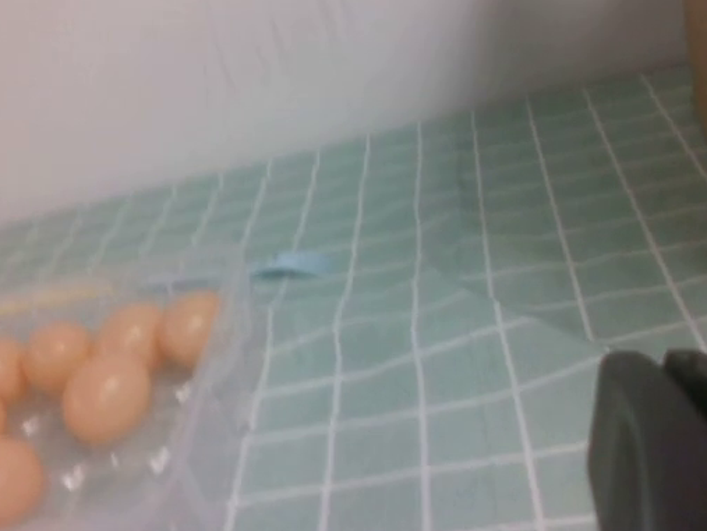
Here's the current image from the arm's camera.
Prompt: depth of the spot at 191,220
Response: 26.5 inches

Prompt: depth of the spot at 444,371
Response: 16.7 inches

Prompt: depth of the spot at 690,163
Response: 21.4 inches

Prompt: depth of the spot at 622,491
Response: 3.0 inches

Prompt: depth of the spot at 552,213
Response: 21.1 inches

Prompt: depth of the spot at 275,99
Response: 27.5 inches

